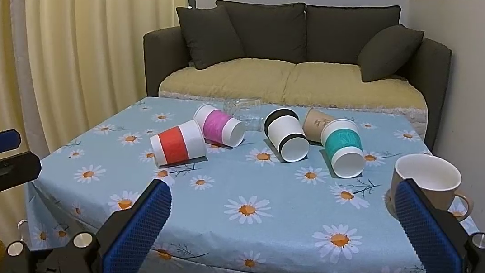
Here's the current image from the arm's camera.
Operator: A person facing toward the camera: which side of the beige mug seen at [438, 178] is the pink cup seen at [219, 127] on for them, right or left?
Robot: Right.
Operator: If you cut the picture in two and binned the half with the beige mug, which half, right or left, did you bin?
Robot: Right.
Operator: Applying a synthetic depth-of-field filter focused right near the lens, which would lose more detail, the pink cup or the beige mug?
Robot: The pink cup.
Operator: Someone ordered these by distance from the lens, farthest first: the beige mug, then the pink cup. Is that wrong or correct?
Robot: Wrong.
